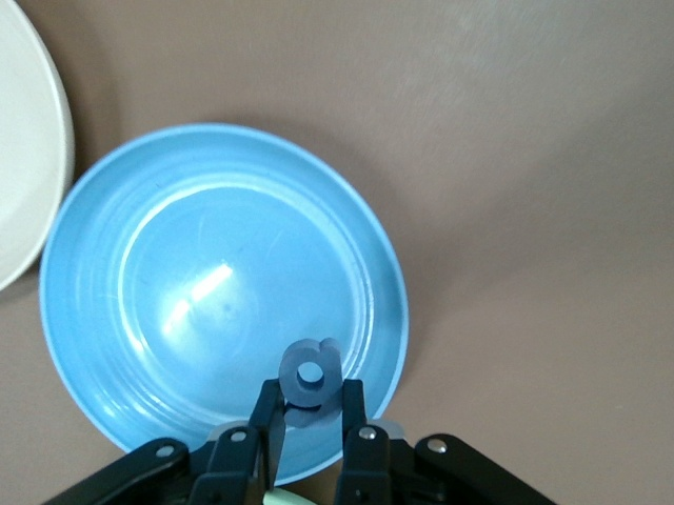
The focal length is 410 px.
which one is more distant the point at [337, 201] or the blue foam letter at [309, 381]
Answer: The point at [337, 201].
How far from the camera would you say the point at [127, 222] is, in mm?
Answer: 228 millimetres.
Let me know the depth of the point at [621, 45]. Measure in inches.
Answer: 7.6 inches.
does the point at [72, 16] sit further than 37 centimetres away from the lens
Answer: No.
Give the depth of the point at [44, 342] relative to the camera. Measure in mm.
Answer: 258 millimetres.
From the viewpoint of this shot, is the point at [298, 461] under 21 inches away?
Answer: Yes.
